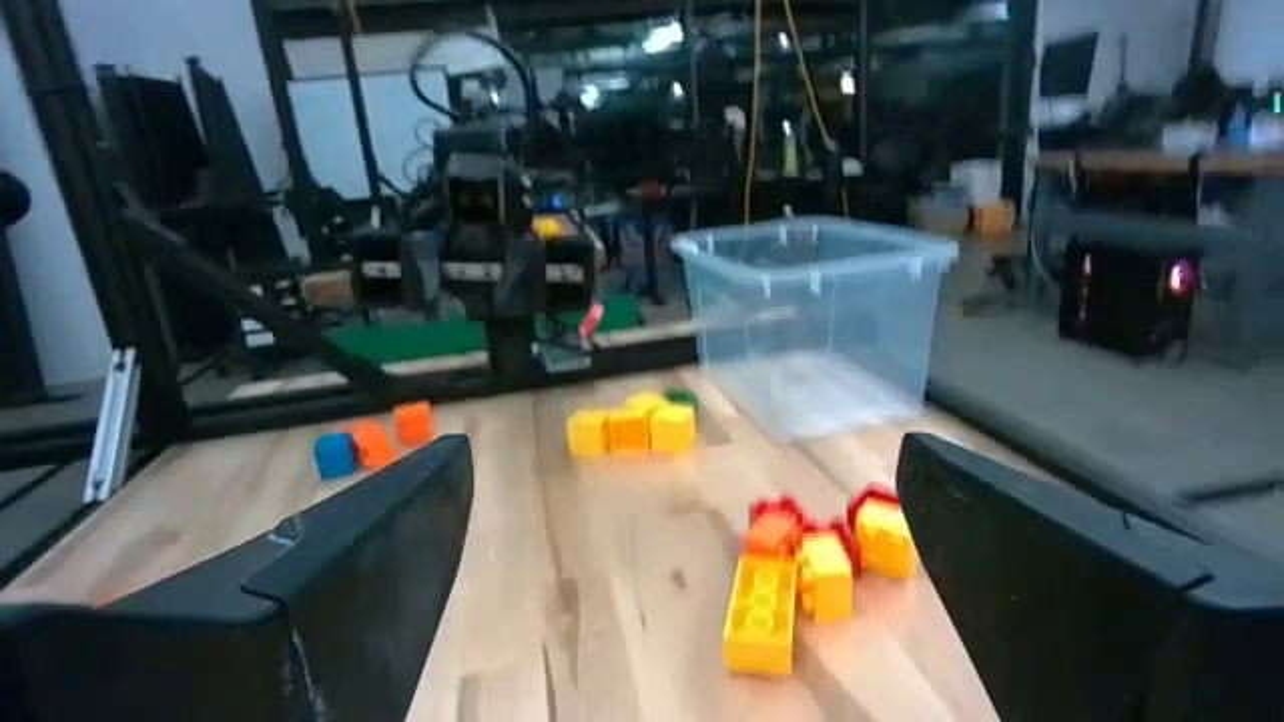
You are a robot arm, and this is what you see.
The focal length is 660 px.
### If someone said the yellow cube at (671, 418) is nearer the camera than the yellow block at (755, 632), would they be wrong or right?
wrong

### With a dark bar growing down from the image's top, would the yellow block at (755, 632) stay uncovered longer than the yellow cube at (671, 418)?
yes

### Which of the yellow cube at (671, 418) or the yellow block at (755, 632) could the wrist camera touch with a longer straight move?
the yellow cube

